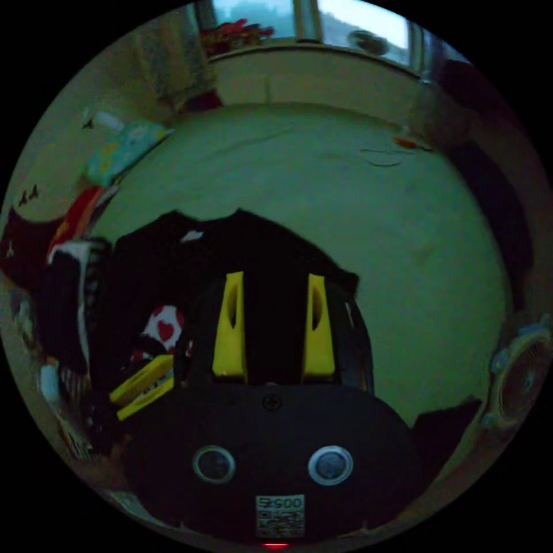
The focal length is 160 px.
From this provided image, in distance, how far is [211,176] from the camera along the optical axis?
440 millimetres

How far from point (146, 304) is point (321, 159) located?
26.31 inches

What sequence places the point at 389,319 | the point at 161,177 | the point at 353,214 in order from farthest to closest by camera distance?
the point at 161,177, the point at 353,214, the point at 389,319

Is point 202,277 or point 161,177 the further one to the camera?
point 161,177

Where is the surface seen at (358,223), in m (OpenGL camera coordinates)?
(0.187, 0.133, -0.335)

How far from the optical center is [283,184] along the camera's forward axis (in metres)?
0.398

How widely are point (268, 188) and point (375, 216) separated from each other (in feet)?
0.949

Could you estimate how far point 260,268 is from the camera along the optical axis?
1.010ft

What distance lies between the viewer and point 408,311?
257 mm

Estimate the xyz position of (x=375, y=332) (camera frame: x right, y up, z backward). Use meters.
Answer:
(0.176, -0.092, -0.252)

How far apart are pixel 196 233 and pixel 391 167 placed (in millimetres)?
701

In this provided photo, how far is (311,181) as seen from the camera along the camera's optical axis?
0.398 m

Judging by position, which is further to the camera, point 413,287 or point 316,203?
point 316,203

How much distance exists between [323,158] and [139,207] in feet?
2.251

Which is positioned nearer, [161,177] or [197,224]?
[197,224]

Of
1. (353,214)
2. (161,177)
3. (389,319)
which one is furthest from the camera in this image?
(161,177)

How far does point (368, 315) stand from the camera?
0.863 feet

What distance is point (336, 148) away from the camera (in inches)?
18.59

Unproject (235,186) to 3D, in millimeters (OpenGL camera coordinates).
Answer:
(-120, 270, -408)

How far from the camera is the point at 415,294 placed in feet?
0.872

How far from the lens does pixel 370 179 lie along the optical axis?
0.396m

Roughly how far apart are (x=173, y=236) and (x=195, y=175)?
276 millimetres
